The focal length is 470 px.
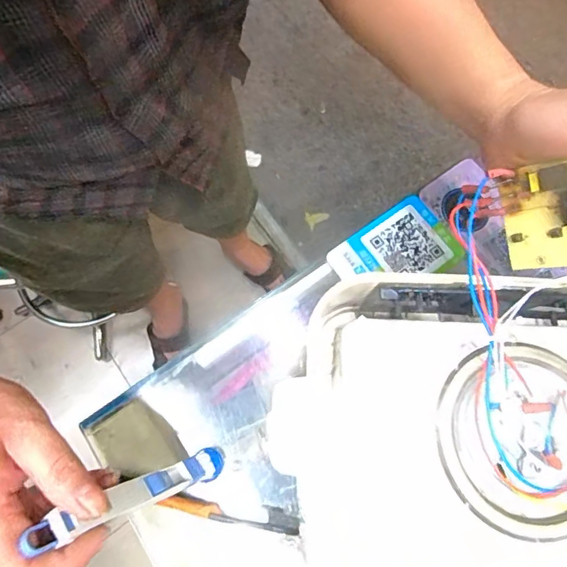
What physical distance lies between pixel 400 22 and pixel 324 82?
148.8 cm

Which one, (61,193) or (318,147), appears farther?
(318,147)

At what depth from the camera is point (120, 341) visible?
4.629 ft

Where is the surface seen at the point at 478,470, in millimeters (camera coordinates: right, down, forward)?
(143, 136, 358)

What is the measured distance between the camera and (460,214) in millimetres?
366

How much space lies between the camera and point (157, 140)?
382 millimetres

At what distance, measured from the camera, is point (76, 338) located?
1352 mm

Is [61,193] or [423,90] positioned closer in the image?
[423,90]

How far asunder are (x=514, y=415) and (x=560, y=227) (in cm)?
14.7

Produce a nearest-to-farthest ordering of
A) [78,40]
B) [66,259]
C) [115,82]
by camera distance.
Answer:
[78,40] → [115,82] → [66,259]

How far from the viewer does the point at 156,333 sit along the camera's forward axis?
4.291 ft

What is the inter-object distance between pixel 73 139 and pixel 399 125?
153.4 cm

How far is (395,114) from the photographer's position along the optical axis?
5.558 feet

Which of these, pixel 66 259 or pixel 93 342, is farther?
pixel 93 342

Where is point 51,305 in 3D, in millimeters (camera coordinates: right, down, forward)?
(-649, 59, 1343)

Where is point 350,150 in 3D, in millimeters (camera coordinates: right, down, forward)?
(239, -475, 1646)

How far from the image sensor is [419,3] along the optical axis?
1.144 ft

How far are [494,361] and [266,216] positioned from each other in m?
1.105

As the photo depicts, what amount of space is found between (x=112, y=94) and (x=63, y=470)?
0.240 meters

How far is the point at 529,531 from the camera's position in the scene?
0.347 meters

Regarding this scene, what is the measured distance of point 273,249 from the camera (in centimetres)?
138.0

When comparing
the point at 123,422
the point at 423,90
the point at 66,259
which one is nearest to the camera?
the point at 423,90

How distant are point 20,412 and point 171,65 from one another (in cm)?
26.2
